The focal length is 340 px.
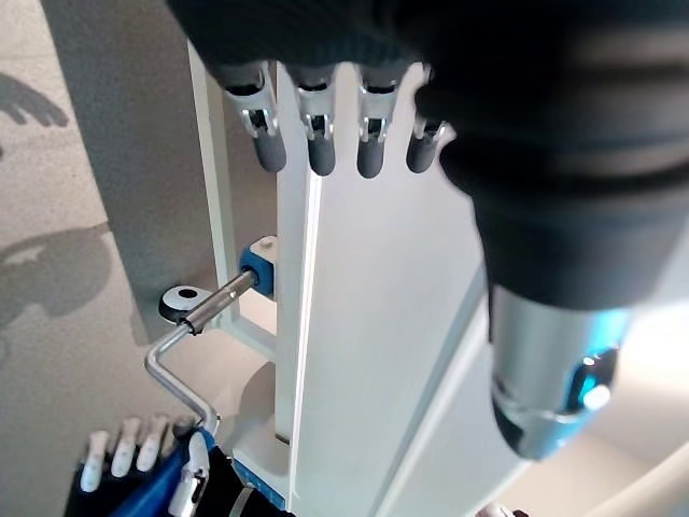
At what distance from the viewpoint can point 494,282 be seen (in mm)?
73

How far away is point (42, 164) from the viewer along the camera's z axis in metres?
0.501

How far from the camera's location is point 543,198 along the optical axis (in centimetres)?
5.3

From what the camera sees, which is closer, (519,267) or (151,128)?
(519,267)

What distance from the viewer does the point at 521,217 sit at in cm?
5.7

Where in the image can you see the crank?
(166, 346)

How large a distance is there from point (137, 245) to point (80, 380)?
288mm

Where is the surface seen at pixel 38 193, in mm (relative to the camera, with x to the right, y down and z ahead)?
(-477, -130, 509)

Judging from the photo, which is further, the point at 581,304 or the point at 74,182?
the point at 74,182

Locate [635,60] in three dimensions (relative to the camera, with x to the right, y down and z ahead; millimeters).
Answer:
(35, -27, 41)

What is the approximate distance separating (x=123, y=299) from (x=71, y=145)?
0.968 ft

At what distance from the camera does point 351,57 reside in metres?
0.067

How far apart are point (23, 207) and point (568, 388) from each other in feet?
2.291

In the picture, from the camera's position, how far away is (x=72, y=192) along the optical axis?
0.547 meters

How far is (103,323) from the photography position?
2.177 feet

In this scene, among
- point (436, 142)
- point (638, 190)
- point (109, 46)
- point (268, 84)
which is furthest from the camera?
point (109, 46)

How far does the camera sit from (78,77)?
0.497 m

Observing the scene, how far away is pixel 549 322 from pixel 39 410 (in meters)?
0.852
